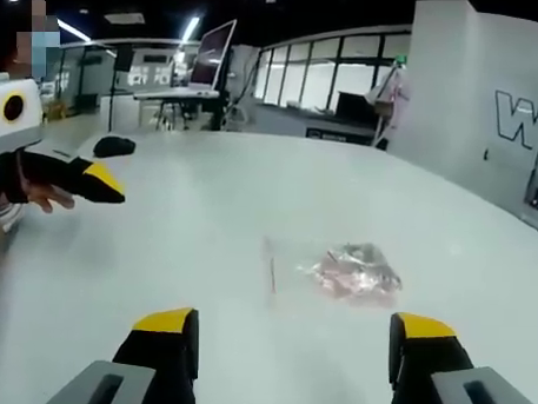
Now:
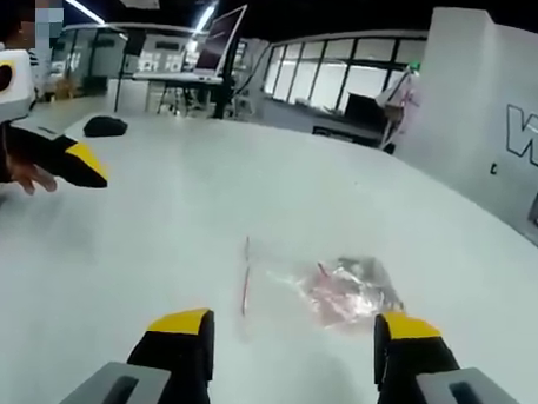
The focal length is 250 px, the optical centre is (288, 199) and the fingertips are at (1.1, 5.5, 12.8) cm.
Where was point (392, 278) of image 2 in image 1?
[390, 260]
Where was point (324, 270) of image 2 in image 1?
[332, 256]
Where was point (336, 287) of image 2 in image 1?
[343, 269]
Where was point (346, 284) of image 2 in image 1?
[351, 265]
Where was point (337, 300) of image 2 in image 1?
[344, 278]
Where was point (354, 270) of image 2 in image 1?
[357, 254]
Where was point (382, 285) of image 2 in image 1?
[380, 264]
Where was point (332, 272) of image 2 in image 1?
[338, 257]
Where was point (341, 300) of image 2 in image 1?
[348, 278]
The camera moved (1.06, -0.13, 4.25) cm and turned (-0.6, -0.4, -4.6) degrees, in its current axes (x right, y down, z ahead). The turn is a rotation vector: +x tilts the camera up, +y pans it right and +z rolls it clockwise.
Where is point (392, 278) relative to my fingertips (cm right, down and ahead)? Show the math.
Match in image 1: (390, 260)
Lens distortion: significant, but it mostly cancels in the depth
With the camera's turn undone = (390, 260) rotated by (0.6, 0.4, 4.6) degrees = (387, 265)
Parallax in y = 265 - 278 = -13 px
Pixels from centre = 265 - 199 = 66 px
Depth = (focal length × move down - pixels from centre × move ahead) / parallax = (250 × (-0.13) - 66 × 4.25) / (-13) = (-32.5 - 280.5) / (-13) = -313 / (-13) = 24.1 cm
Right of the camera ≈ 11.1 cm
Down from the camera ≈ 8.4 cm
Offset = (right, down, depth) - fingertips = (11.1, 8.4, 24.1) - (1.1, 5.5, 12.8) = (10.0, 2.9, 11.3) cm
Between the fingers? no
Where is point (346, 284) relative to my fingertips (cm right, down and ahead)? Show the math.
Match in image 1: (351, 265)
Lens distortion: small
With the camera's turn undone = (351, 265) rotated by (0.6, 0.4, 4.6) degrees = (347, 267)
Parallax in y = 267 - 284 = -17 px
Pixels from centre = 267 - 199 = 68 px
Depth = (focal length × move down - pixels from centre × move ahead) / parallax = (250 × (-0.13) - 68 × 4.25) / (-17) = (-32.5 - 289) / (-17) = -321.5 / (-17) = 18.9 cm
Right of the camera ≈ 4.7 cm
Down from the camera ≈ 6.8 cm
Offset = (right, down, depth) - fingertips = (4.7, 6.8, 18.9) - (1.1, 5.5, 12.8) = (3.6, 1.3, 6.1) cm
Between the fingers? no
